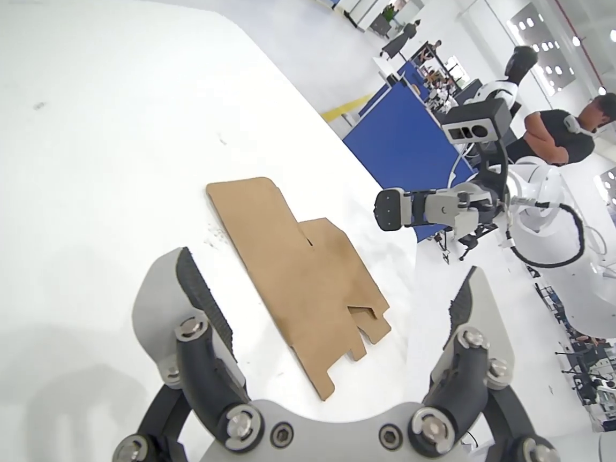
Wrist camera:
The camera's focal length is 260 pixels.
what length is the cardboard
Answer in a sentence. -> The object referred to as the cardboard is roughly 239 mm long.
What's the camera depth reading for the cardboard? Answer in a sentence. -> The camera is separated from the cardboard by 284 mm.
